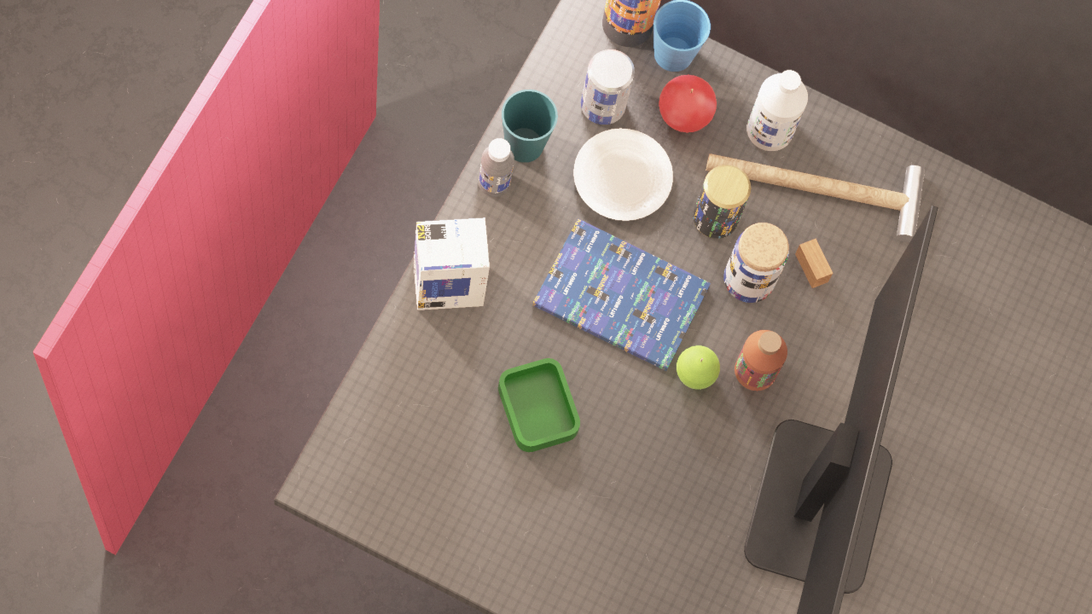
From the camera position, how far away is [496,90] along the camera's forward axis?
452.7cm

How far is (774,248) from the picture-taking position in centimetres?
334.7

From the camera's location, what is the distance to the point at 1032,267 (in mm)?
3516

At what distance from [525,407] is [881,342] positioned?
1.714 feet

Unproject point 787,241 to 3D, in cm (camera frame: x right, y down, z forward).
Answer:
(33.2, -9.0, 335.3)

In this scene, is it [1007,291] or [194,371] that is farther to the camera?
[194,371]

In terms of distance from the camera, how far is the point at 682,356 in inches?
133.07

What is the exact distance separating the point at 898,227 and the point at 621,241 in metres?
0.40

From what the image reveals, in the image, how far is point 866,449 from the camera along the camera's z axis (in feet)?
9.81

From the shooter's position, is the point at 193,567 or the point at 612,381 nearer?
the point at 612,381

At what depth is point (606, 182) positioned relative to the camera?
3.50m

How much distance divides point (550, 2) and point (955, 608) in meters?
1.70

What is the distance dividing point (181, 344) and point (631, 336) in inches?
33.12

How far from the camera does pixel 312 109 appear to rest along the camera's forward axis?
396.7 cm

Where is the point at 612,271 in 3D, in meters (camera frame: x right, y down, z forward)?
(0.095, -0.050, 3.449)

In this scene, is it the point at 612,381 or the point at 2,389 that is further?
the point at 2,389

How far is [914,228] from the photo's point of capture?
3498mm

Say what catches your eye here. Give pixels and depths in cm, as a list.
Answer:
- bottle (496, 168): 340.0 cm
- tray (538, 405): 338.2 cm
